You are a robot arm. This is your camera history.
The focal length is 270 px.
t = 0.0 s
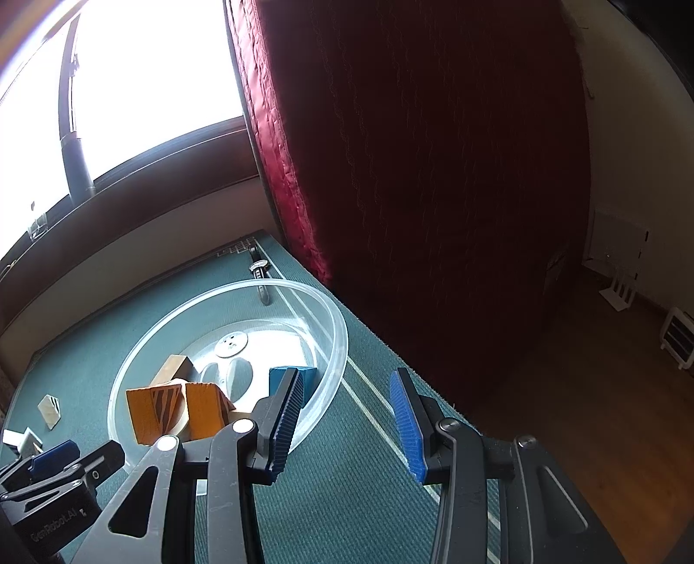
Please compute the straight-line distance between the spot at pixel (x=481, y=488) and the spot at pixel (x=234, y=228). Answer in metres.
It comes to 0.594 metres.

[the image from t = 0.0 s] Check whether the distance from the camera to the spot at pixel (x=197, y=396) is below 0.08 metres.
No.

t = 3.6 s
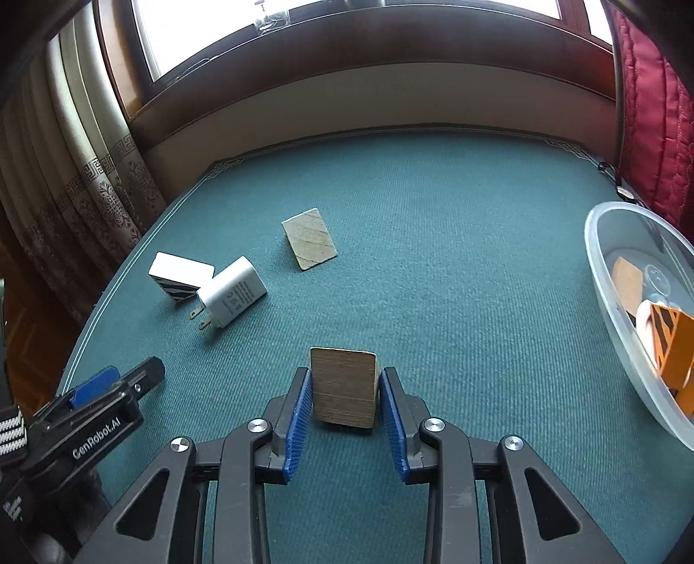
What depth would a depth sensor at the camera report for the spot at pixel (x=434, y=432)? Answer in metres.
Maybe 0.073 metres.

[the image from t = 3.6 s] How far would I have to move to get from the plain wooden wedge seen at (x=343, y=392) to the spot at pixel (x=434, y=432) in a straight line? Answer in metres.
~0.049 metres

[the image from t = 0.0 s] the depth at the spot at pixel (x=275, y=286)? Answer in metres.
0.270 metres from the camera.

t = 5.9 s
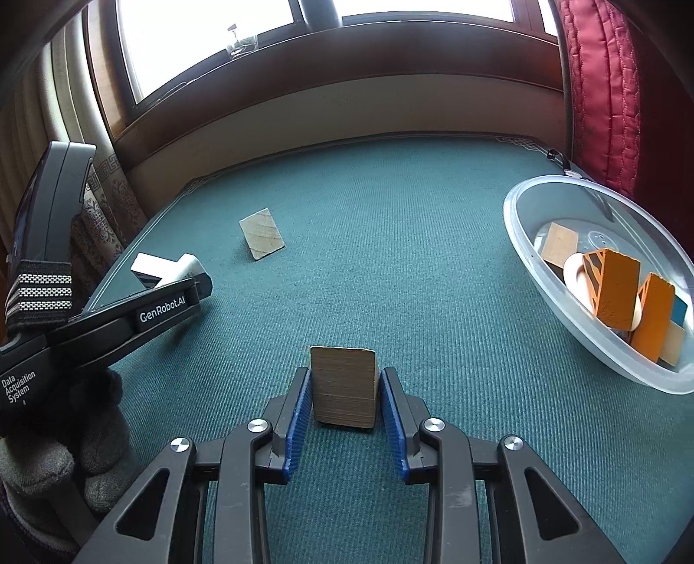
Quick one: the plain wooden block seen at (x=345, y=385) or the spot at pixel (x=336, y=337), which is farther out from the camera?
Probably the spot at pixel (x=336, y=337).

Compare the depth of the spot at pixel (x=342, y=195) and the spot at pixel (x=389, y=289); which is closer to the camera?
The spot at pixel (x=389, y=289), it seems.

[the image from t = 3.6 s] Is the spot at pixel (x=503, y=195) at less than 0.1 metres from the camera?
No.

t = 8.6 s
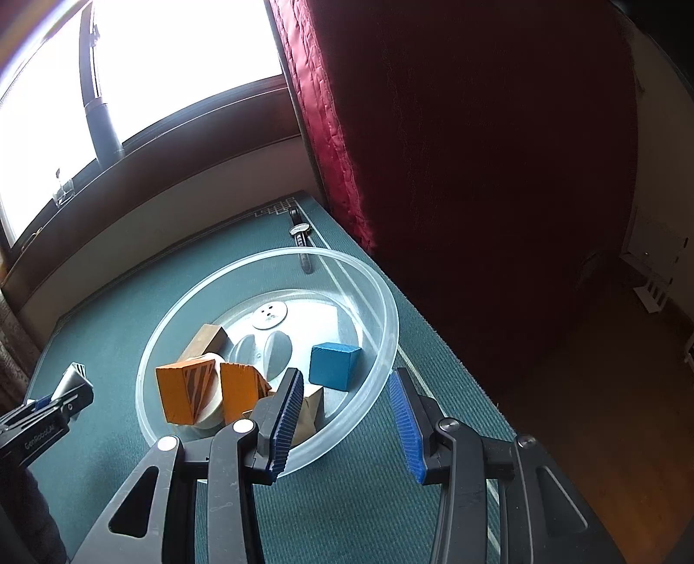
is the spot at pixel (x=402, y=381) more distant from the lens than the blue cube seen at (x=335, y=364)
No.

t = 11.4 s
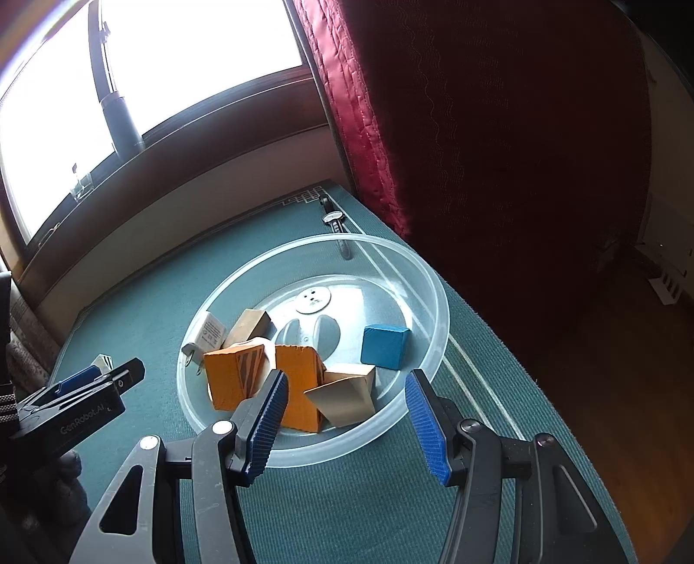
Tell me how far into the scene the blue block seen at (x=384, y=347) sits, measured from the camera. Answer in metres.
It's roughly 0.190 metres from the lens.

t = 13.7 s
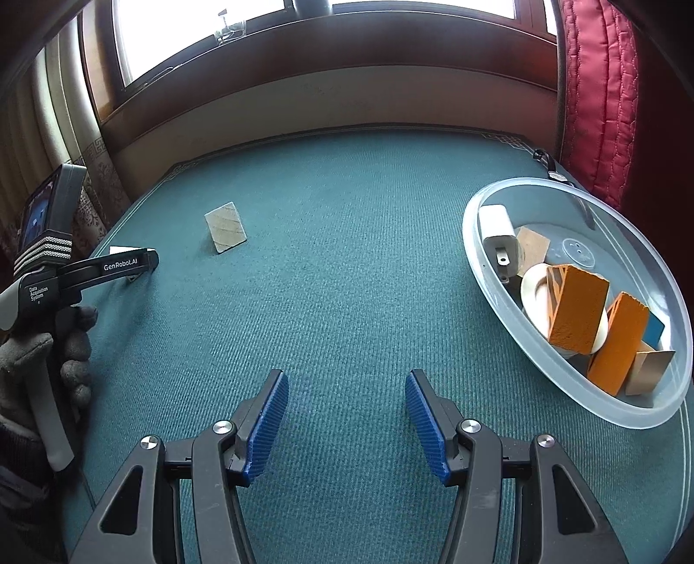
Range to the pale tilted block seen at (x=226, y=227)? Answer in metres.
Around 0.219 metres.

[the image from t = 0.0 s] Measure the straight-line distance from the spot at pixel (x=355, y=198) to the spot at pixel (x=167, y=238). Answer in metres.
approx 0.411 metres

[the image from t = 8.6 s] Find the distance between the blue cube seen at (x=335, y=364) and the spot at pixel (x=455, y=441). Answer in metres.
That's roughly 0.120 metres.

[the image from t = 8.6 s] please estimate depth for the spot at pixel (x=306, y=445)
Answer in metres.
Around 0.118 metres.

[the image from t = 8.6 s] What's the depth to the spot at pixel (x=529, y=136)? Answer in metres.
I'd estimate 0.295 metres.

